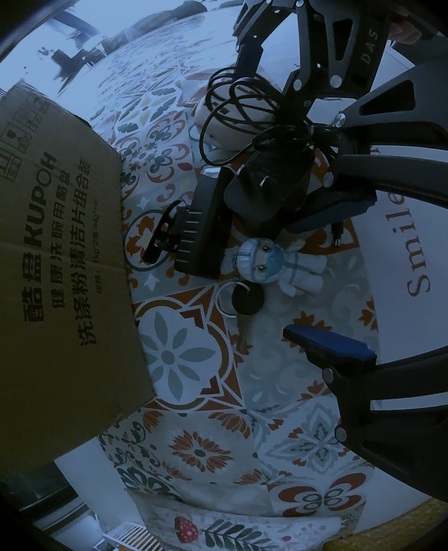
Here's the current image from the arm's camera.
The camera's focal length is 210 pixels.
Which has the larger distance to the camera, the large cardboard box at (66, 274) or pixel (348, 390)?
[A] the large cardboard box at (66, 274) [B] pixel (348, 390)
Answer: [A] the large cardboard box at (66, 274)
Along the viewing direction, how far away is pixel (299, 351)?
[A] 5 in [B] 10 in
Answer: [A] 5 in
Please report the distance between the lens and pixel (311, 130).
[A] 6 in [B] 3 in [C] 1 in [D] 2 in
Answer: [B] 3 in
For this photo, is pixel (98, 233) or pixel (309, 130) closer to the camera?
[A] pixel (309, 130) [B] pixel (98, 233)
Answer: [A] pixel (309, 130)
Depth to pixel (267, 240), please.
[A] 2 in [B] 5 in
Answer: [B] 5 in
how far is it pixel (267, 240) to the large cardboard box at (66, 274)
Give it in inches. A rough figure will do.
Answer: 5 in.
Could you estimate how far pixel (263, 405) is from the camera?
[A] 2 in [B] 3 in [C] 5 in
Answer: [C] 5 in
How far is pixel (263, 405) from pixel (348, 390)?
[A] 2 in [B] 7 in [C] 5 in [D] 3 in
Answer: [D] 3 in
